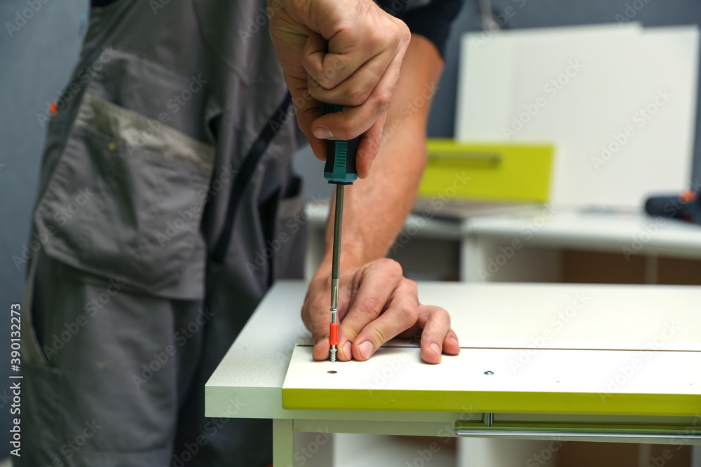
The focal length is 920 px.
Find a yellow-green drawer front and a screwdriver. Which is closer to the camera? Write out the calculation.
Yellow-green drawer front: at (487, 171), depth ≈ 186.2 cm
Screwdriver: at (338, 177), depth ≈ 75.2 cm
Depths: 75.2 < 186.2
Closer to the camera: screwdriver
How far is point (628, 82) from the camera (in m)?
1.762
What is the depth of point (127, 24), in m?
1.011
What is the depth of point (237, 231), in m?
1.089
